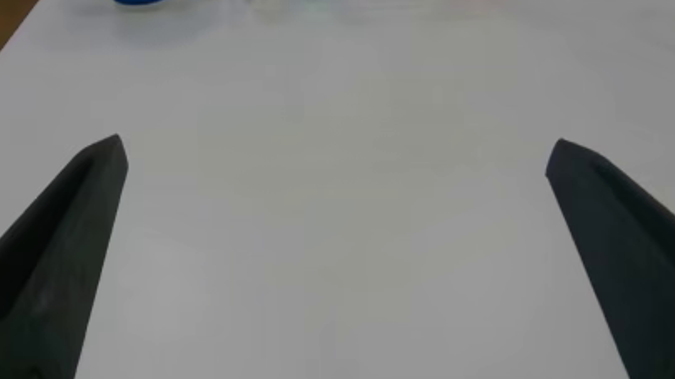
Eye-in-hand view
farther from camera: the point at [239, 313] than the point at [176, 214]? No
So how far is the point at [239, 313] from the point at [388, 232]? 91mm
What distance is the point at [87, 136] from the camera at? 343mm
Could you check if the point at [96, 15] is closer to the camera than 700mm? Yes
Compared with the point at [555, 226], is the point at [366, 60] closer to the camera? No
